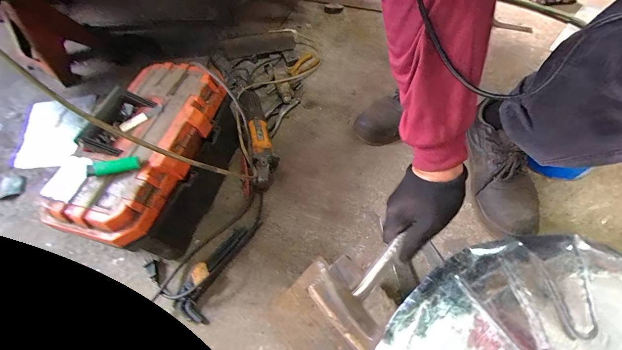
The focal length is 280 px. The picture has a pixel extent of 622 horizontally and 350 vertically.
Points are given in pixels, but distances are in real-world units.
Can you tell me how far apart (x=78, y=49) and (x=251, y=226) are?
111.4 cm

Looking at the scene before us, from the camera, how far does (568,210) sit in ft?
1.939

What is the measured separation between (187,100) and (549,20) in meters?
1.125

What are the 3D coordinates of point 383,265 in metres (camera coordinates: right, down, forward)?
(0.092, 0.115, 0.358)

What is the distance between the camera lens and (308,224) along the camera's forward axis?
0.618 m

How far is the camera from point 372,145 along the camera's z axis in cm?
69.3

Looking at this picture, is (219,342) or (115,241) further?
(219,342)

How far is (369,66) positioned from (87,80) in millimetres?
1058

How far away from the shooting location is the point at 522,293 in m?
0.367

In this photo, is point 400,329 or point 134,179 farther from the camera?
point 134,179

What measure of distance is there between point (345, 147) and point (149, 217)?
0.459 meters

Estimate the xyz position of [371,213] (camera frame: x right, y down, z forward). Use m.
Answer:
(0.133, 0.084, 0.617)

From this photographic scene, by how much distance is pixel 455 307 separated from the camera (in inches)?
14.53

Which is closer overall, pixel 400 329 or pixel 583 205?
pixel 400 329

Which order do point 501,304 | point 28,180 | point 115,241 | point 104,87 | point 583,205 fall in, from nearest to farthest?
1. point 501,304
2. point 115,241
3. point 583,205
4. point 28,180
5. point 104,87

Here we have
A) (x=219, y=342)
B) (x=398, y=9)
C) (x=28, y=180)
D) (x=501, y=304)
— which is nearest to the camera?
(x=398, y=9)

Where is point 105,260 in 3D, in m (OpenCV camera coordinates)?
(-0.453, 0.188, 0.620)

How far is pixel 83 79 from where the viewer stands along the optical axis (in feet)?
3.493

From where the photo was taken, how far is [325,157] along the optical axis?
711mm

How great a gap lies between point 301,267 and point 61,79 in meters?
1.109

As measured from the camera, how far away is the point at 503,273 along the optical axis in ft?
1.254

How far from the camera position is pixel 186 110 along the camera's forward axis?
52.9cm

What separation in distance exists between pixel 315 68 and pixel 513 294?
2.431 ft
